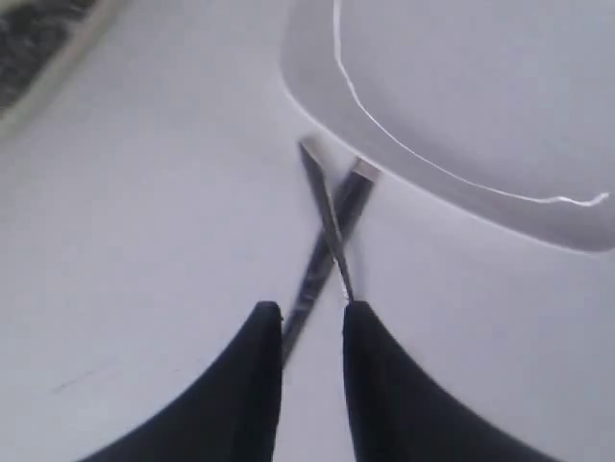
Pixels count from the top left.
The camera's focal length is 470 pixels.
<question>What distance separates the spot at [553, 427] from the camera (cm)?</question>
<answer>approx. 27.0 cm</answer>
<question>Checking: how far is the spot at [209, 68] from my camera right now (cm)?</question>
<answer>approx. 25.9 cm</answer>
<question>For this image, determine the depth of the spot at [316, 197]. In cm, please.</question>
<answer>approx. 26.0 cm</answer>
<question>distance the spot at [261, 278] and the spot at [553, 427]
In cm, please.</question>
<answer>approx. 18.5 cm</answer>
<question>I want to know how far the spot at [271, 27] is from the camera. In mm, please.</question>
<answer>approx. 265 mm</answer>
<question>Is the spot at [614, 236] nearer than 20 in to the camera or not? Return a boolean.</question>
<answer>true</answer>
